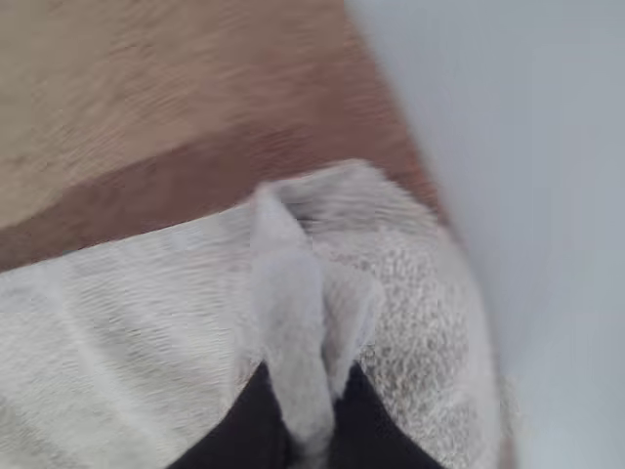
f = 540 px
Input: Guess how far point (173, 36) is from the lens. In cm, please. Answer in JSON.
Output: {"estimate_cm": 14.6}
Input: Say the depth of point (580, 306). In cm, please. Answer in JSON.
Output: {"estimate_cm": 15.6}
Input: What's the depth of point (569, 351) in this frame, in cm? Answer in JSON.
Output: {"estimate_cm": 16.0}
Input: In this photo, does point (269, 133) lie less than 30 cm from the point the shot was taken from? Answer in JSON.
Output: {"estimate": true}
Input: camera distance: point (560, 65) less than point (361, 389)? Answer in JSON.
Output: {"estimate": false}
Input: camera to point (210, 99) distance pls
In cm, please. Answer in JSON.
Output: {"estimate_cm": 15.0}
